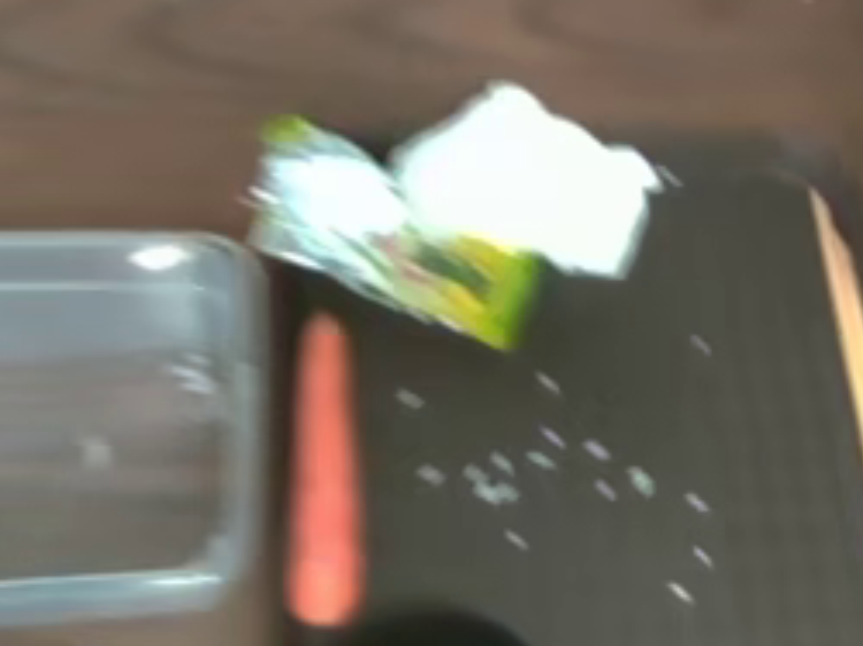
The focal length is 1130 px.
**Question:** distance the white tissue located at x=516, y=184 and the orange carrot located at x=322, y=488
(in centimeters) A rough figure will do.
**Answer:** Around 17 cm, point to point.

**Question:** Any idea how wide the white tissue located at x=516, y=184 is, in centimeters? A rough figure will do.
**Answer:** 7 cm wide.

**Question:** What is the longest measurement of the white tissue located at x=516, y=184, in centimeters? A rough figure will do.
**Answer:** Probably 12 cm.

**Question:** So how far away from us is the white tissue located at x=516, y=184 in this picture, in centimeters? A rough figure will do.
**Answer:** Looks like 53 cm.

